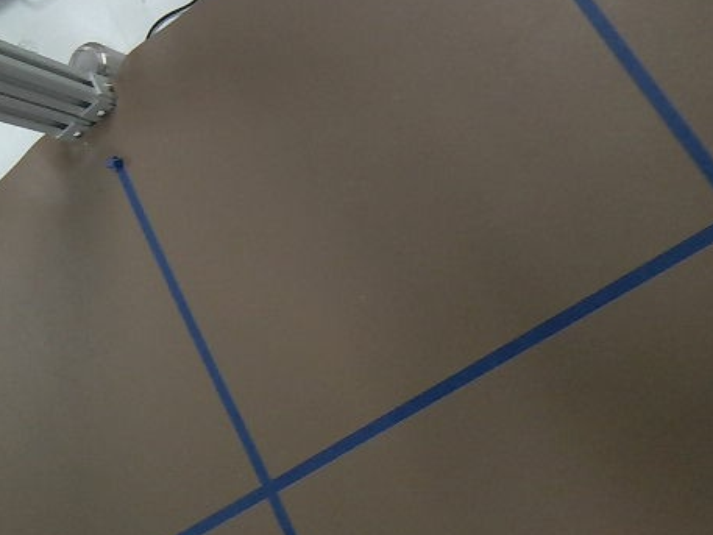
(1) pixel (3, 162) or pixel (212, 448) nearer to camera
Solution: Pixel (212, 448) is closest.
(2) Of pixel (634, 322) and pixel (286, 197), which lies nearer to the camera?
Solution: Pixel (634, 322) is nearer.
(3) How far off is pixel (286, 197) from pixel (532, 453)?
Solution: Around 26.9 cm, point to point.
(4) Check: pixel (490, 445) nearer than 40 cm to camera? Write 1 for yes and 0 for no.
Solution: 0
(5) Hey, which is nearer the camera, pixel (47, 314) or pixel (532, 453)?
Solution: Pixel (532, 453), I think.
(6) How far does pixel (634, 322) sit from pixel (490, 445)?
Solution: It's about 12.9 cm.
